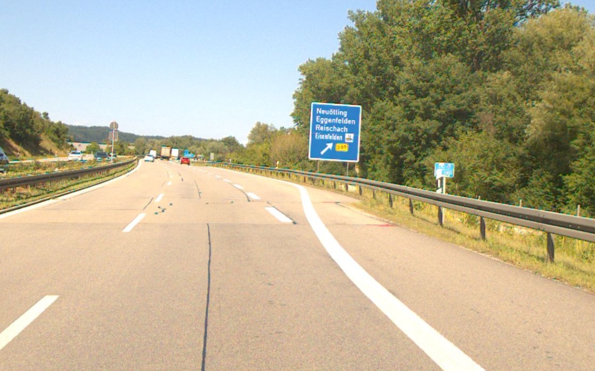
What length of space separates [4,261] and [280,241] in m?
5.42

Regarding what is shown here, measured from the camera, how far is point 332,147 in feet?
210

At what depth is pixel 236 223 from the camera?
826 inches

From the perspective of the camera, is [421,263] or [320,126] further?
[320,126]

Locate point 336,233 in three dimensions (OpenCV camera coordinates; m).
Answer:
(0.78, 0.94, 19.03)

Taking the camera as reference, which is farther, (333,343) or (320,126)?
(320,126)

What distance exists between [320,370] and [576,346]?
2.34 meters

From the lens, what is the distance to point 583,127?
52.7 m

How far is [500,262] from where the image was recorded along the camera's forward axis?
13874mm

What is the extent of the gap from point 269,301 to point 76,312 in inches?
83.6

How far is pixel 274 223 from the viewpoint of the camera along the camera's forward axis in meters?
21.3

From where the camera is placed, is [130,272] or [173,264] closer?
[130,272]

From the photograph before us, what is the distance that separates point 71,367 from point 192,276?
5.30 m

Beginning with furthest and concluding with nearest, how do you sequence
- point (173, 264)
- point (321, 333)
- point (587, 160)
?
point (587, 160), point (173, 264), point (321, 333)

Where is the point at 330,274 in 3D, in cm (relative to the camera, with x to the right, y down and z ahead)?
(43, 112, 1232)

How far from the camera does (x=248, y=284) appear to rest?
37.2ft

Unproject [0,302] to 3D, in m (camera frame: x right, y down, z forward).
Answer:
(-3.16, 1.20, 9.71)

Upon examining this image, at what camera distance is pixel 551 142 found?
65328mm

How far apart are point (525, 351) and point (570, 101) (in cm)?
4694

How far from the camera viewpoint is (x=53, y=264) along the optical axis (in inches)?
519

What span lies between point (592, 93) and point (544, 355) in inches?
1889

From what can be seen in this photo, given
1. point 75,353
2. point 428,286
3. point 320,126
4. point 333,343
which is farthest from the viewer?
point 320,126

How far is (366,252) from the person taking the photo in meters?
15.2
